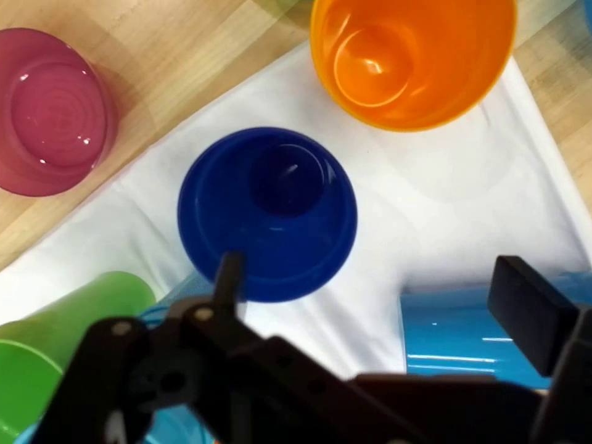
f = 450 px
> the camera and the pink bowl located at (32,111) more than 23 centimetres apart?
Yes.
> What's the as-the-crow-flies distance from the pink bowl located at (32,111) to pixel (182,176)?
13.6 centimetres.
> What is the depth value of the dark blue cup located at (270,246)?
26.8 centimetres.
